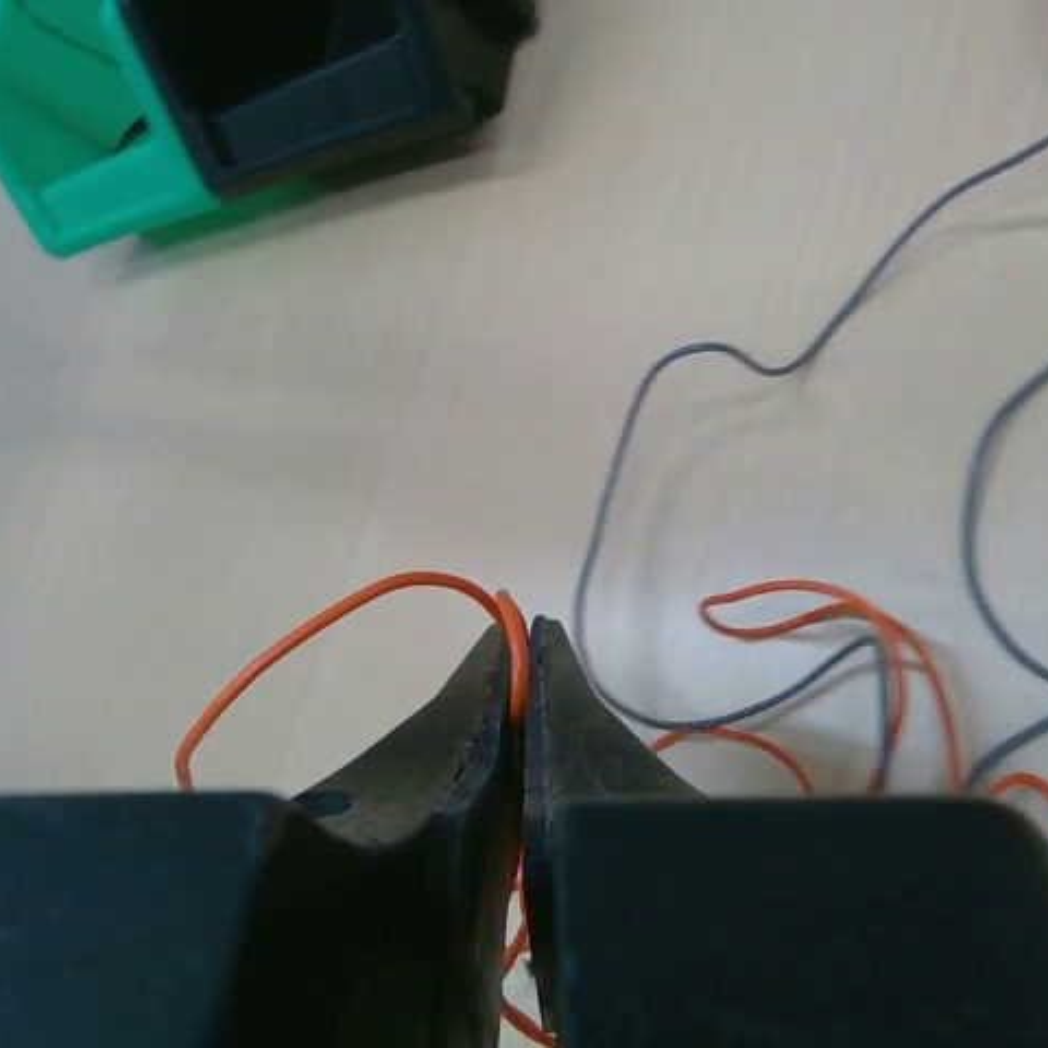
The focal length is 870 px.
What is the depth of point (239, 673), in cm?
28.3
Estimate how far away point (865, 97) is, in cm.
21.3
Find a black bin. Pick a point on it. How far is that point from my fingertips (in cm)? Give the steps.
Where the fingertips would meet: pixel (526, 642), depth ≈ 14.9 cm
Black bin: pixel (282, 88), depth ≈ 28.3 cm
Forward = object depth - fingertip depth = 28.3 - 14.9 = 13.4 cm
Right of the fingertips ≈ -8.5 cm
Down from the fingertips ≈ -16.5 cm
Total distance = √(forward² + right² + down²) = √(13.4² + (-8.5)² + (-16.5)²) = 22.9 cm
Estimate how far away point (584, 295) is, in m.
0.246
